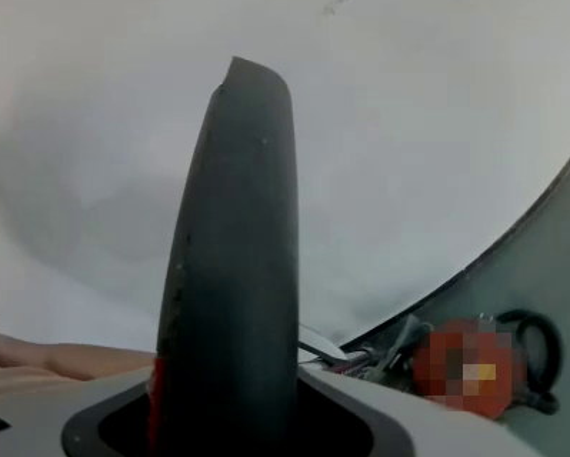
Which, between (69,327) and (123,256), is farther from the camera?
(69,327)

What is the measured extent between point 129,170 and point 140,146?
5.4 cm

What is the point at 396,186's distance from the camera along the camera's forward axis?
1.663 feet

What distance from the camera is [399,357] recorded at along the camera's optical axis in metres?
0.550

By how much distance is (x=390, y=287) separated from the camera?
75.6 centimetres

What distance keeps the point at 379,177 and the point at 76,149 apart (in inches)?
24.23

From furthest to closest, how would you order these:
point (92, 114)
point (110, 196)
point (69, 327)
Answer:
point (69, 327) → point (110, 196) → point (92, 114)

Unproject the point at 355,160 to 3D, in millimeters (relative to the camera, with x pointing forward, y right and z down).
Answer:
(448, 144, -140)

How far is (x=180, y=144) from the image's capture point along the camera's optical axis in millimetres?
348

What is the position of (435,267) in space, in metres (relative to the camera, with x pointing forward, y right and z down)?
(0.753, 0.569, 0.126)

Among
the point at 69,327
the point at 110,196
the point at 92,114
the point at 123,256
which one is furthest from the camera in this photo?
the point at 69,327

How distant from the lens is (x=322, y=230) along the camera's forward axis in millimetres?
531

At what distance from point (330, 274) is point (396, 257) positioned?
0.729 ft

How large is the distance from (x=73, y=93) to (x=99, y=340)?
886 mm

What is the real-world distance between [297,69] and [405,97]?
219 mm

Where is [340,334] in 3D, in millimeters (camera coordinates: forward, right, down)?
(904, 266, 467)

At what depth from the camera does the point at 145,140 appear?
324mm

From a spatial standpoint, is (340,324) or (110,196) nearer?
(110,196)

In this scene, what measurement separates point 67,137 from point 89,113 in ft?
0.218

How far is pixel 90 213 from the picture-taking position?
0.354m

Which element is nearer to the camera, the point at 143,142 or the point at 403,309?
the point at 143,142

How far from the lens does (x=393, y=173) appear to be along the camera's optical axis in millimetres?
485

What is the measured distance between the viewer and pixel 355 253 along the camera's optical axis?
605mm
